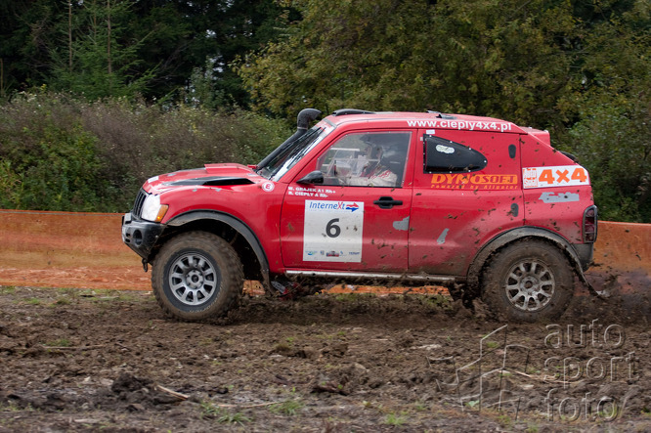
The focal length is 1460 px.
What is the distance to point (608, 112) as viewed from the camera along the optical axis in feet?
75.2

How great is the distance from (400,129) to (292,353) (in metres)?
2.96

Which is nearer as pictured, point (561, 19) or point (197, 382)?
point (197, 382)

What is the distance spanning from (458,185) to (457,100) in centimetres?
1276

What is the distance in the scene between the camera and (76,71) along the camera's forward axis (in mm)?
39375

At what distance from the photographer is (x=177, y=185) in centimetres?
1390

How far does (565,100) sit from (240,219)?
13428 mm

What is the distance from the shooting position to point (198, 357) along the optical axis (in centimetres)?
1165

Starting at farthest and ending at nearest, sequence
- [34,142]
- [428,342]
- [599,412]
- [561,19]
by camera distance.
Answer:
[561,19] → [34,142] → [428,342] → [599,412]

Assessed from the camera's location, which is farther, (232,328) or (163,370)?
(232,328)

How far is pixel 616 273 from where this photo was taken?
1614 centimetres

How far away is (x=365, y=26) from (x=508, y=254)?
12.8 m

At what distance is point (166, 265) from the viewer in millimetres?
13595

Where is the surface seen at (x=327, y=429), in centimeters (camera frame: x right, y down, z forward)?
(1, 126, 861)

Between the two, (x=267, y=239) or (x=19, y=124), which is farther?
(x=19, y=124)

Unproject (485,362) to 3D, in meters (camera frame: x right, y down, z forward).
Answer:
(1.30, 1.18, 11.81)

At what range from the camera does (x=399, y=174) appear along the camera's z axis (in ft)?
45.6

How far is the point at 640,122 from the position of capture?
71.0 ft

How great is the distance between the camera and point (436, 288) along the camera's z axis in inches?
643

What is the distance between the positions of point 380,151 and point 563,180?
1826 millimetres

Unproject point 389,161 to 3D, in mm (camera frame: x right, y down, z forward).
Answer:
(612, -523, 13935)

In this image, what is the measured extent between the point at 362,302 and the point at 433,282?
278cm

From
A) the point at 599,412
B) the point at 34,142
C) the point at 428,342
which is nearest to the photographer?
the point at 599,412
